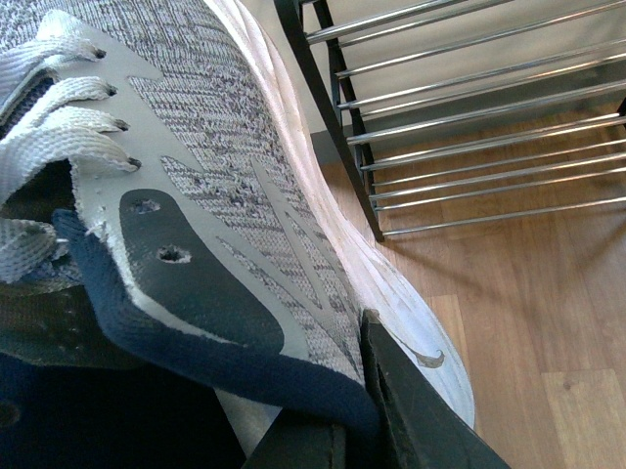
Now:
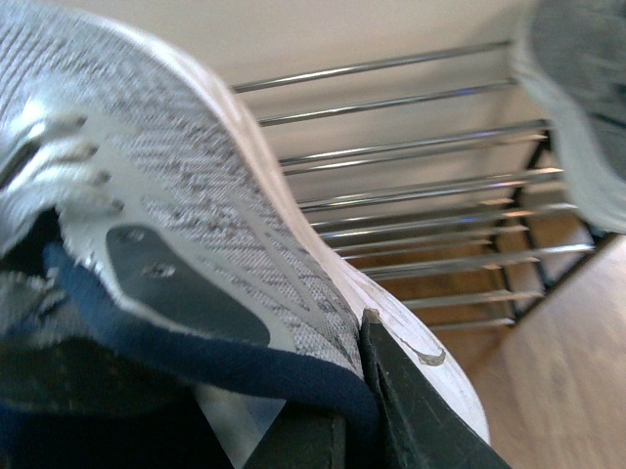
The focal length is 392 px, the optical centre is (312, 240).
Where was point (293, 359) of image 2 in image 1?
on the gripper
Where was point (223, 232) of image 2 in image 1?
moved
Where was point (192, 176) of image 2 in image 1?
moved
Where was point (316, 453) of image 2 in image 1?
on the gripper
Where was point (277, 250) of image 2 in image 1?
moved
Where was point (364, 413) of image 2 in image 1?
on the gripper
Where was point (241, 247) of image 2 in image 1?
moved
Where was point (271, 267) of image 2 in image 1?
moved
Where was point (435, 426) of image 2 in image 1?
on the gripper
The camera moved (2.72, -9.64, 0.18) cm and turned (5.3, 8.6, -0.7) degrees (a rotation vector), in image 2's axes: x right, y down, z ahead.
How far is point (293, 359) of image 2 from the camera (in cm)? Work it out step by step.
Match in image 1: it moves with the camera, so can't triangulate
Estimated depth ~ 6.4 cm
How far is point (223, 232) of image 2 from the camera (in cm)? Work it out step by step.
Match in image 1: it moved, so can't triangulate
Estimated depth ~ 9.4 cm
